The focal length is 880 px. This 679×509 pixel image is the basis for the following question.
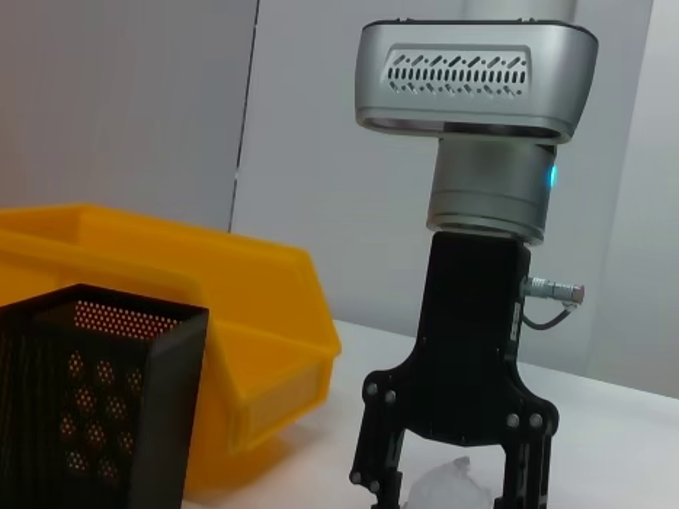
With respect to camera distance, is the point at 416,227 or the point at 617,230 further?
the point at 617,230

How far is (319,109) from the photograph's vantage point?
3.099ft

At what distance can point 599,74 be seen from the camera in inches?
33.54

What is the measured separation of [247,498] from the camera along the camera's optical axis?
50.1 cm

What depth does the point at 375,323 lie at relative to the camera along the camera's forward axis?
3.130ft

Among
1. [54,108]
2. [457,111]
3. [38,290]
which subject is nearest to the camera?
[457,111]

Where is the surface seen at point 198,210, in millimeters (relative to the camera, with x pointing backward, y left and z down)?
(-919, 145, -46)

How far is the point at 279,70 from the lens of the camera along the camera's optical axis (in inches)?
37.48

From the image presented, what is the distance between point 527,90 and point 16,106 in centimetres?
42.6

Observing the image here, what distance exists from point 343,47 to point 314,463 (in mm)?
508

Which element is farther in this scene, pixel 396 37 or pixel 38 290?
pixel 38 290

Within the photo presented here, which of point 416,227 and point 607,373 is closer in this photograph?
point 416,227

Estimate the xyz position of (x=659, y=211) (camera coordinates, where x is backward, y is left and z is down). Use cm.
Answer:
(-261.3, -95.4, -12.8)

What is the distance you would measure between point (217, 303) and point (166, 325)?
162mm

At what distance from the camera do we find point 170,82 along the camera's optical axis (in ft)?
2.70

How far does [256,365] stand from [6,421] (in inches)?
8.52

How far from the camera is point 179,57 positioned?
2.727 feet

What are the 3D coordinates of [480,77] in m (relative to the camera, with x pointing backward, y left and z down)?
(-0.361, -0.058, -0.073)

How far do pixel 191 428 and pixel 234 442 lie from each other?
0.103 ft

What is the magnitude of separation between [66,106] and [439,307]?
42.0 centimetres

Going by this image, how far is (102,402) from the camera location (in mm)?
392

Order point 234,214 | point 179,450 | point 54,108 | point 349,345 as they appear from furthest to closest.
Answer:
point 234,214 > point 349,345 > point 54,108 > point 179,450

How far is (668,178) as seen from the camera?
8.501ft
